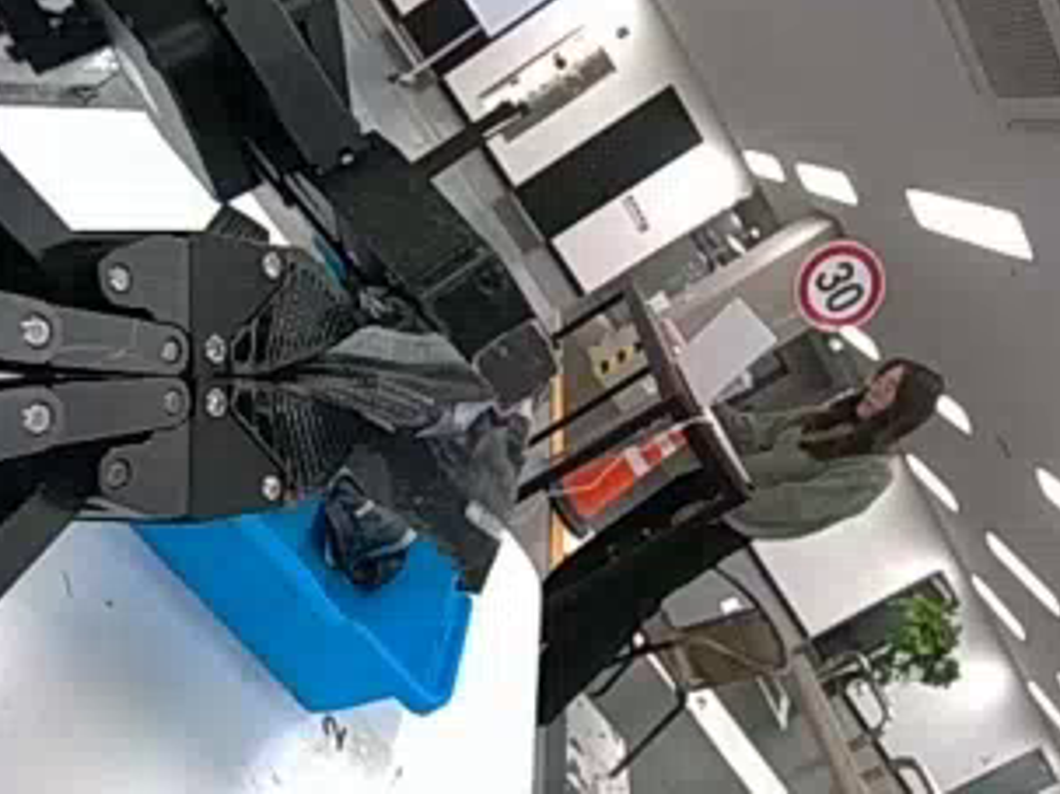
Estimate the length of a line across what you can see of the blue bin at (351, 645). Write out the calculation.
Physical size ~ 18.6 cm
Edge pixels: (159, 554), (460, 658)
Size in the image = sqrt((460 - 159)**2 + (658 - 554)**2) = 318 px
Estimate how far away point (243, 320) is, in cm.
16.0
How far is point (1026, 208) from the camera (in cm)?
362.5
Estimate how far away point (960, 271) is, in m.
4.74
